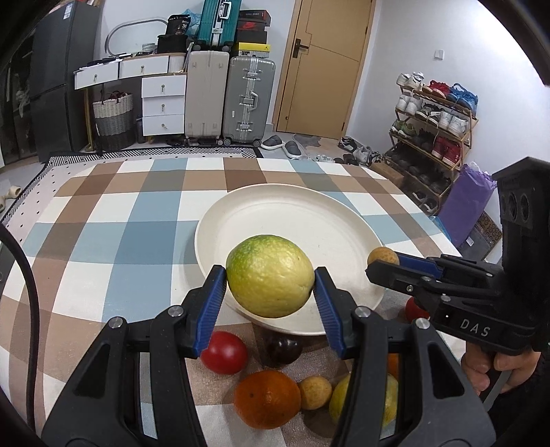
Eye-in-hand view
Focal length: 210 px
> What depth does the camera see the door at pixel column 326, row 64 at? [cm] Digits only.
173
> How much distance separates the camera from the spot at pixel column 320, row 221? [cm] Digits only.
27
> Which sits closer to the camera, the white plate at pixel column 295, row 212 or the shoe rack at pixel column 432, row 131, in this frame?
white plate
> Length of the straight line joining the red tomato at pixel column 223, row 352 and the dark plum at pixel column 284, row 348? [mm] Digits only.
41
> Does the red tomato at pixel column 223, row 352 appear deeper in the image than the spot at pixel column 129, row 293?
no
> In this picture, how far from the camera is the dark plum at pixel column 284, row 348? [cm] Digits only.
12
